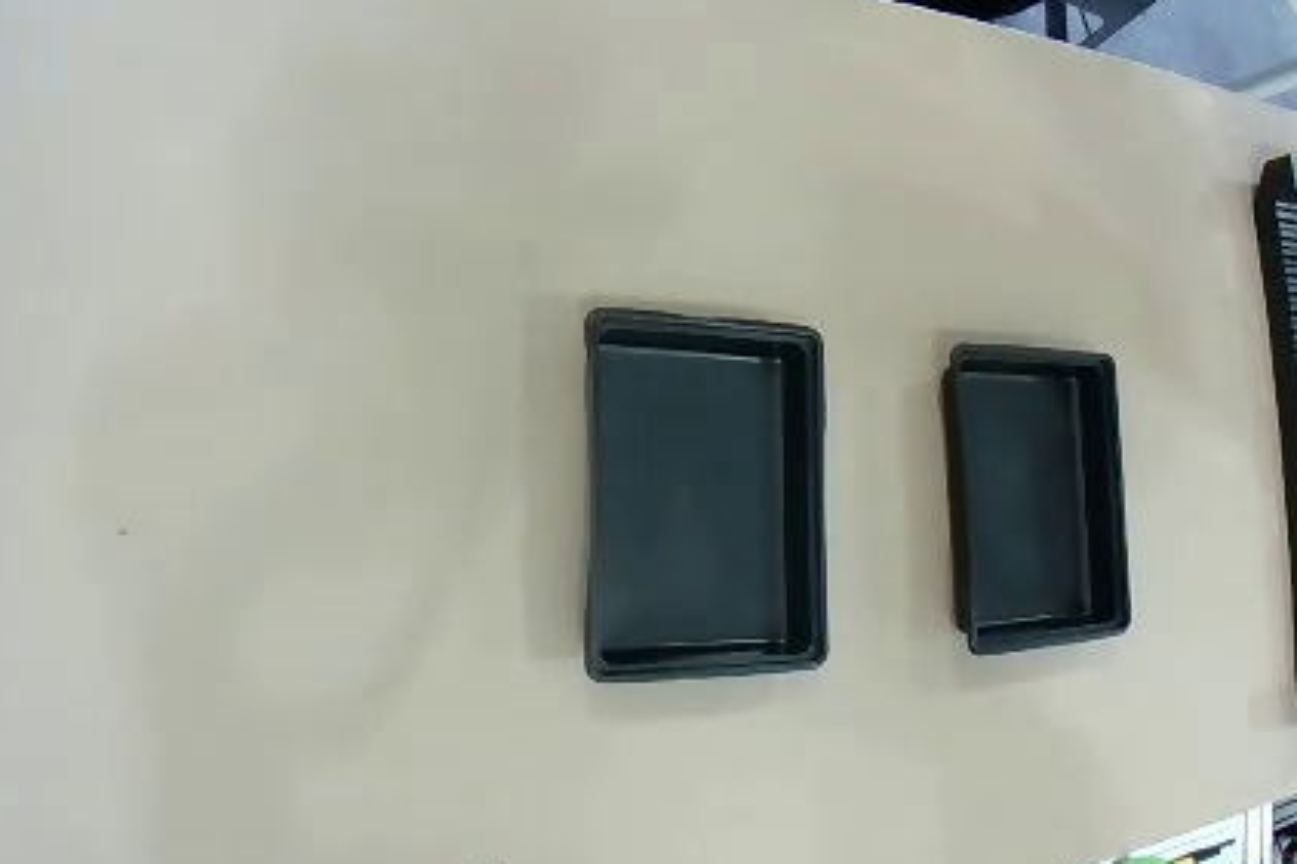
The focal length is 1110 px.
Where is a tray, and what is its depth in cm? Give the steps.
Position in the image: (705, 410)
Edges: (591, 496), (822, 496)
Apparent span = 822 - 591 = 231 px
Physical span: about 12.7 cm
Distance from the camera = focal length * physical span / apparent span = 1110 * 12.7 / 231 = 61.0 cm
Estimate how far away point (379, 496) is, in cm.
52.3
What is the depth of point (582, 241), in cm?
57.4
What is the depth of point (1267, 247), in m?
0.841
